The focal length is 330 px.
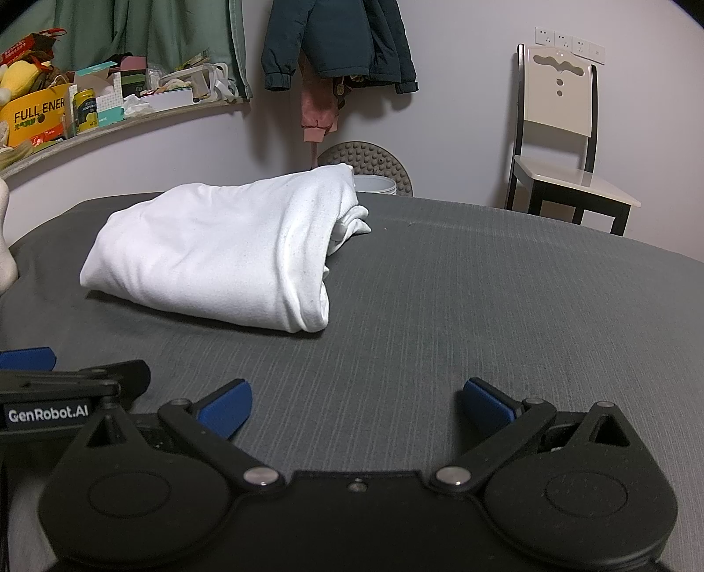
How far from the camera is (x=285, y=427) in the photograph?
12.5 centimetres

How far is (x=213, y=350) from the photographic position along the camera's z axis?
0.16 metres

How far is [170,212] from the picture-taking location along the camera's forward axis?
0.749 ft

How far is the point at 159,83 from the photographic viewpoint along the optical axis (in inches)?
32.34

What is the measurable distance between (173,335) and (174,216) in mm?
113

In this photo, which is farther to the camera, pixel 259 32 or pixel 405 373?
pixel 259 32

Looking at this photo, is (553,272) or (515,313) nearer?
(515,313)

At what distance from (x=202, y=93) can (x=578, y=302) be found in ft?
3.71

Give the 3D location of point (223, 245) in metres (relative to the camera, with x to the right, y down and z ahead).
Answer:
(-0.080, -0.035, 0.180)

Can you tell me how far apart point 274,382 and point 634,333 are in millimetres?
229

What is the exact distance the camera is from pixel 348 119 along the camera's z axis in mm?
1263

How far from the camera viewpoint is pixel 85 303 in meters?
0.20

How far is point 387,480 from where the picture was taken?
5.7 centimetres

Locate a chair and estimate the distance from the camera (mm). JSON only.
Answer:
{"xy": [568, 145], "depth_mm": 1027}

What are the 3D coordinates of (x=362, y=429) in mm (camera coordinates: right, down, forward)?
(1, 50, 125)

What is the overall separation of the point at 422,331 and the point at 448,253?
3.76 inches

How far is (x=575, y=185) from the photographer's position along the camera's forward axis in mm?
770

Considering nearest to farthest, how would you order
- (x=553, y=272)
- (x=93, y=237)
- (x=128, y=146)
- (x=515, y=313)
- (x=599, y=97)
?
(x=515, y=313) → (x=553, y=272) → (x=93, y=237) → (x=128, y=146) → (x=599, y=97)
